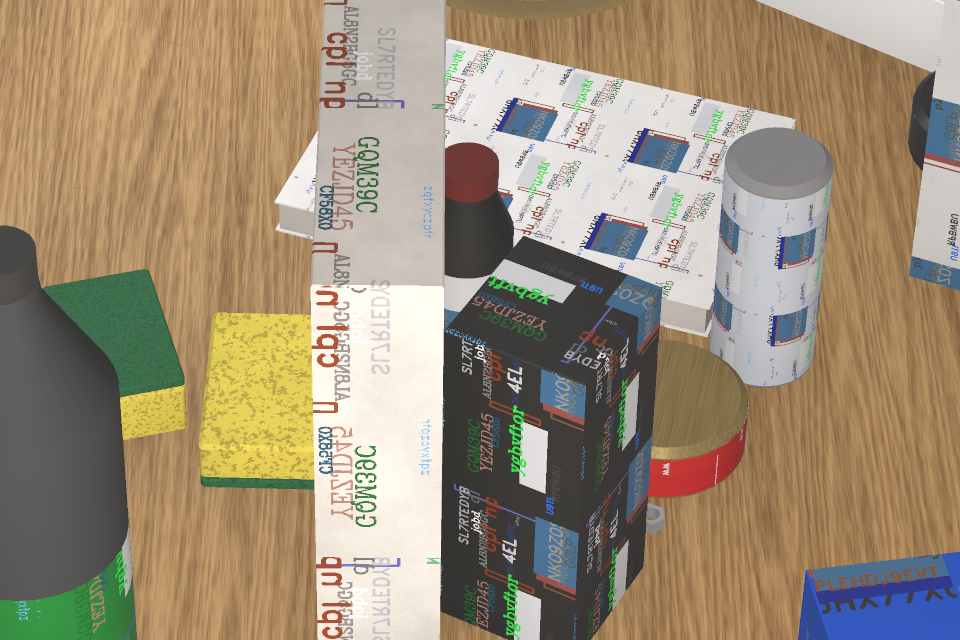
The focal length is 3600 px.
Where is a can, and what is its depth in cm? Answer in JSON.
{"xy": [771, 254], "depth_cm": 176.0}
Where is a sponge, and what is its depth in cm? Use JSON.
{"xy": [258, 403], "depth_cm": 177.0}
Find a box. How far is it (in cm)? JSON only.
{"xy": [547, 444], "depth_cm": 159.7}
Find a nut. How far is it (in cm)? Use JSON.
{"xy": [657, 515], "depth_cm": 175.4}
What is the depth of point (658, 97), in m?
1.965
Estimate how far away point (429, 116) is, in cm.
150.6
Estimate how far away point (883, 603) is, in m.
1.607
